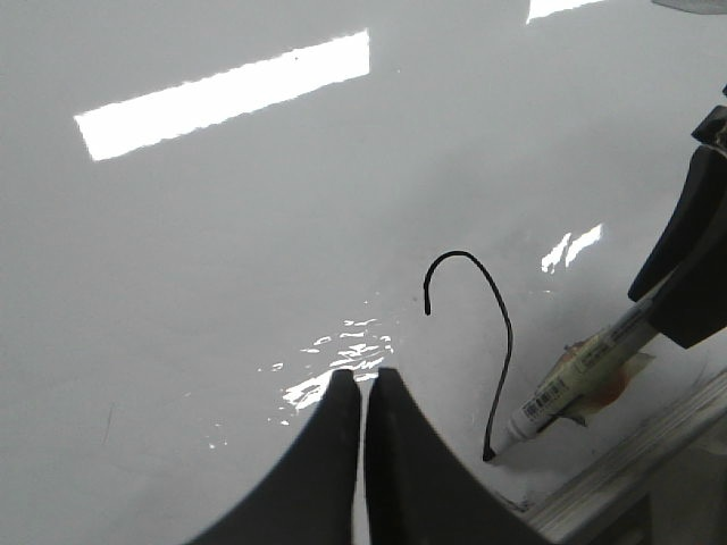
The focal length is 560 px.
Is point (554, 95) further away from the camera than point (688, 443)? -> yes
Work out how far point (598, 212) is from the camera's viewpoint. Report lengths in centimeters. -> Close to 33.9cm.
How far apart, point to point, are point (65, 177) and point (384, 215)? Report lengths in centimeters. -> My estimate is 15.2cm.
Now find how far point (598, 212) is from point (77, 426). Report lengths in centimeters. -> About 29.4cm.
Estimate how far from the lens point (65, 177) is. Report lengths in centimeters. -> The depth is 25.3cm.
Work out whether point (384, 215) or point (77, 426) is the more distant one. -> That's point (384, 215).
Q: distance between point (159, 286) and point (688, 443)? Report lengths in centimeters. -> That's roughly 28.1cm.
What is the depth value of point (159, 286)? Report lengths in centimeters. -> Its depth is about 25.1cm.
